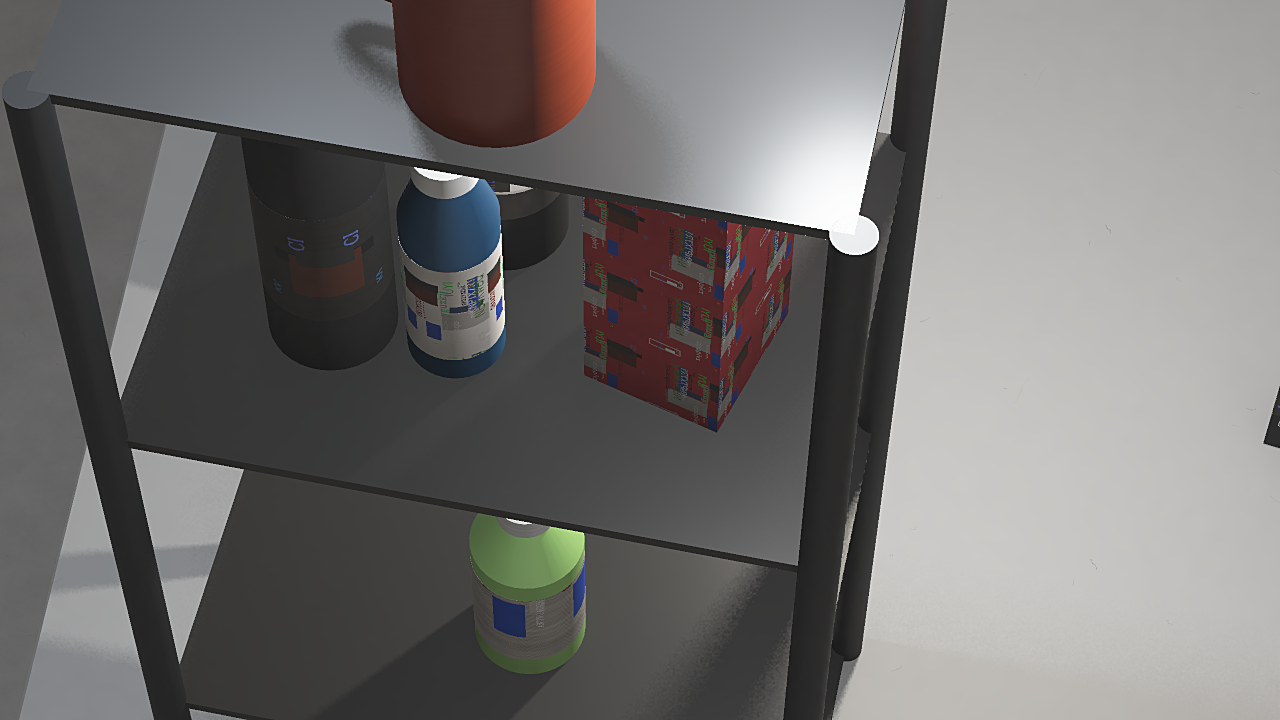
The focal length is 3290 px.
Please report the distance between the lens and the bottle at (451, 272).
A. 1.4 metres B. 2.8 metres
Answer: A.
Distance from the surface at (292, 541) to the bottle at (451, 272)?
A. 0.4 metres B. 0.2 metres C. 0.7 metres D. 0.1 metres
Answer: A.
How far is the surface at (575, 202) away from the surface at (860, 606)?
A. 0.2 metres B. 0.3 metres C. 0.5 metres
Answer: C.
How long would a straight line from the surface at (1014, 452) to the surface at (321, 317) be?
A. 0.4 metres B. 0.7 metres
Answer: B.
How much distance lies between the surface at (1030, 248) and the surface at (249, 381), point to point?
A. 0.5 metres B. 1.8 metres C. 0.8 metres D. 1.2 metres
Answer: C.
Which object has the greater depth, the surface at (1014, 452) or the surface at (575, 202)?
A. the surface at (1014, 452) B. the surface at (575, 202)
Answer: A.
How much extra depth does the surface at (860, 606) have over the surface at (249, 381)?
A. 1.8 metres B. 0.9 metres C. 0.4 metres
Answer: C.
Report the depth value at the surface at (1030, 248).
A. 1.5 metres B. 2.2 metres
Answer: B.
